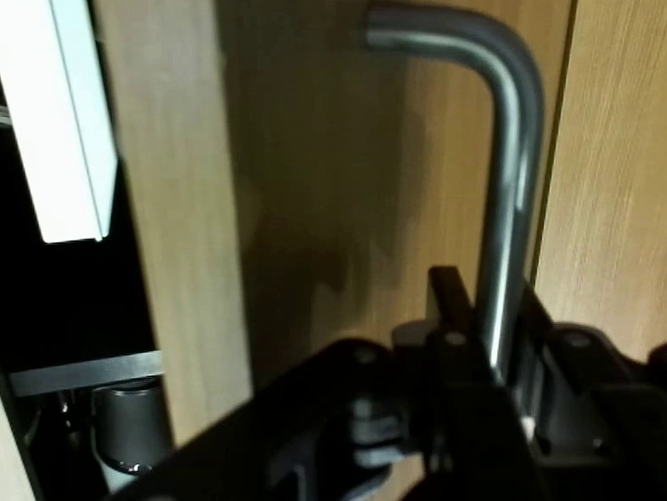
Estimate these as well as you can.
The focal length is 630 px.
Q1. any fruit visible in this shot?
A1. No, there's no fruit in view.

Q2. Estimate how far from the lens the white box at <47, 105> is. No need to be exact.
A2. Approximately 44 cm.

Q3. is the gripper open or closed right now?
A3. It looks closed around the metal handle.

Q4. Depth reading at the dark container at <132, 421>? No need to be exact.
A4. Approximately 57 cm.

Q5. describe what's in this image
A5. A black gripper is at a curved metal handle on a light wood door, with a dark opening on the left showing a bright white object up top and a dark, rounded item below a shelf edge.

